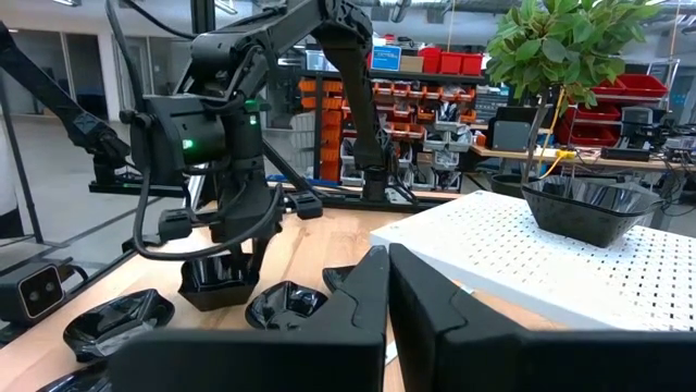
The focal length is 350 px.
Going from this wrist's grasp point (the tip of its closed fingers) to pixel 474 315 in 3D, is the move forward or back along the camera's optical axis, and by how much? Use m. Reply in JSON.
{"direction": "back", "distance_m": 0.047}

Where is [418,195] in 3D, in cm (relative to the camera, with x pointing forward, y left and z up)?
(86.5, -17.0, 0.5)

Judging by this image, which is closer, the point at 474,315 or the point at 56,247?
the point at 474,315

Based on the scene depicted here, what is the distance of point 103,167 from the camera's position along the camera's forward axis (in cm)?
78.8

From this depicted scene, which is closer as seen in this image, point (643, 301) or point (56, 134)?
point (643, 301)

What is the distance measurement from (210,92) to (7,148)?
3.053 metres

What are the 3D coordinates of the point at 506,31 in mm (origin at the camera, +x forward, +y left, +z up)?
(555, -251, 267)

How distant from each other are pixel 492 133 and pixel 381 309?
2.447 metres

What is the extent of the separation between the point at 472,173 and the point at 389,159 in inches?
77.73

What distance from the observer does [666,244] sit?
0.983 feet

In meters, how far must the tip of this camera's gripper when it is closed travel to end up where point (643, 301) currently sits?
0.202

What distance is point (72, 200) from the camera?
10.238 ft

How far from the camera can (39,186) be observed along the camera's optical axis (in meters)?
3.297

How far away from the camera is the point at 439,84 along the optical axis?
220.6cm

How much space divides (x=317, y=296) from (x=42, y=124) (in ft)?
17.748

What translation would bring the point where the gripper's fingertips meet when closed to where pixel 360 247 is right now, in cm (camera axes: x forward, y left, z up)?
(48.2, -0.8, -6.6)

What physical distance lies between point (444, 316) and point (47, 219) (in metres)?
3.608

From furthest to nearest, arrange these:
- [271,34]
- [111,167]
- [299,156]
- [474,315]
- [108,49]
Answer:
[108,49] → [299,156] → [111,167] → [271,34] → [474,315]

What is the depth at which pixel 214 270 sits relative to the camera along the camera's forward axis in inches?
15.39

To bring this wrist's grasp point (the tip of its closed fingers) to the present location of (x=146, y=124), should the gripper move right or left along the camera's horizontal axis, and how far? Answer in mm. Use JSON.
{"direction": "left", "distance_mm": 185}

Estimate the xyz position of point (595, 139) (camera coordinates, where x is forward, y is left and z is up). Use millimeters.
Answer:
(3476, -2474, 577)

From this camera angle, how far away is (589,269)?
0.816 feet

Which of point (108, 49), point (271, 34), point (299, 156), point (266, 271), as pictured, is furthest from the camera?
point (108, 49)

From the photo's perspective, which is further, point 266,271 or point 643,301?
point 266,271

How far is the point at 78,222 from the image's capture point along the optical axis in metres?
2.750

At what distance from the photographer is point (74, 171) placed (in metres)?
3.815

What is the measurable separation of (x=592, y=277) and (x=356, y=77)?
0.462 m
